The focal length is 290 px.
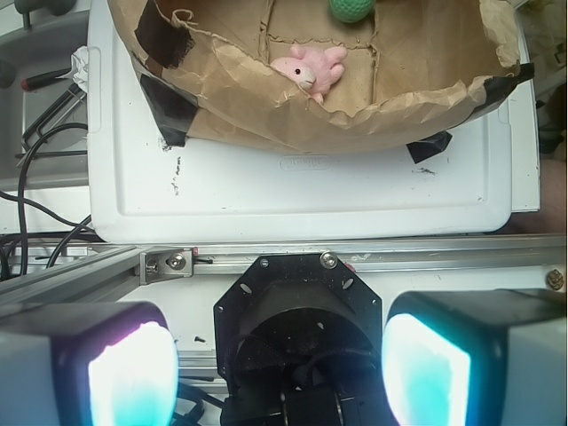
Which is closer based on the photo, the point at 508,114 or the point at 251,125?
the point at 251,125

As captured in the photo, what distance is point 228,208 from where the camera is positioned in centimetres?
28.1

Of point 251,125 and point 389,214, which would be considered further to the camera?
point 389,214

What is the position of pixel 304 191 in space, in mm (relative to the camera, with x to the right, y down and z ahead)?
(33, -25, 280)

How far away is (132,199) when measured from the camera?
0.283 m

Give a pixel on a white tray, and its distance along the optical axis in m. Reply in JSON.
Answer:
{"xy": [293, 191], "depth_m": 0.280}

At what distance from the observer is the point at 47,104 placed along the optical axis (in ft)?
1.183

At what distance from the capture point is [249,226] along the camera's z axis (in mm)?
280

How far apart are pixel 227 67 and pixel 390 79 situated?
0.621ft

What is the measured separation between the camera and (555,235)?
10.94 inches

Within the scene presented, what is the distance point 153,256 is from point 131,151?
0.354 ft

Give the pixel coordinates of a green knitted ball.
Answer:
(351, 8)

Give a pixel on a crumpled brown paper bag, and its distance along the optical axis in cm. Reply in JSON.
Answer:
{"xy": [293, 106], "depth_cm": 14.9}

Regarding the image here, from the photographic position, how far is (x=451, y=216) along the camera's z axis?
276mm

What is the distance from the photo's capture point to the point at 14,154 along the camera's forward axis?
0.359 meters

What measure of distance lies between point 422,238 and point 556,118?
8.00 inches

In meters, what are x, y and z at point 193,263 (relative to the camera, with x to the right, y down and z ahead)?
(-0.073, 0.044, 0.280)

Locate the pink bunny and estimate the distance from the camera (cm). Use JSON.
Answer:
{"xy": [310, 68], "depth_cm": 23.0}

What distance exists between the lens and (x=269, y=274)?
0.270 metres

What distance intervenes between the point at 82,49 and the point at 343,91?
28.1 cm

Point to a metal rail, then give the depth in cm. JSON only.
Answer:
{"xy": [372, 259], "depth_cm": 28.1}
